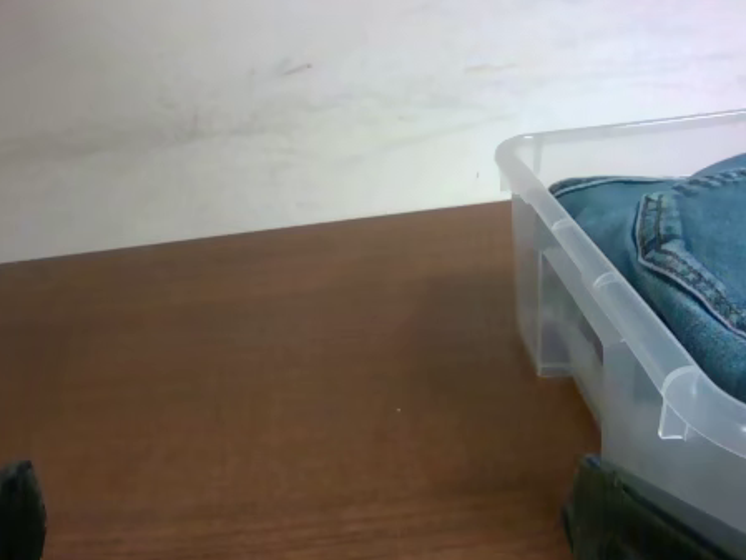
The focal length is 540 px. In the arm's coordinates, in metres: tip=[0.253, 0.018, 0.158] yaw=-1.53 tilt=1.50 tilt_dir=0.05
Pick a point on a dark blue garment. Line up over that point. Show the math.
Dark blue garment: at (718, 238)
Where the gripper would land: below the picture
Error right in the picture ≈ 0.175 m
Error up in the picture ≈ 0.147 m
Picture right, in the arm's axes = (cos(yaw), sin(yaw)) = (cos(-1.53), sin(-1.53)) = (0.041, -0.999)
Picture up, in the arm's axes = (-sin(yaw), cos(yaw)) = (0.999, 0.041)
Move = error right × picture right + error up × picture up = 0.175 × (0.041, -0.999) + 0.147 × (0.999, 0.041) = (0.154, -0.169) m
Goal = tip + move = (0.253, 0.018) + (0.154, -0.169) = (0.407, -0.151) m
Distance to move = √(0.154² + (-0.169)²) = 0.229 m
Lined up already (within 0.02 m)? 0.229 ≥ 0.02, so no
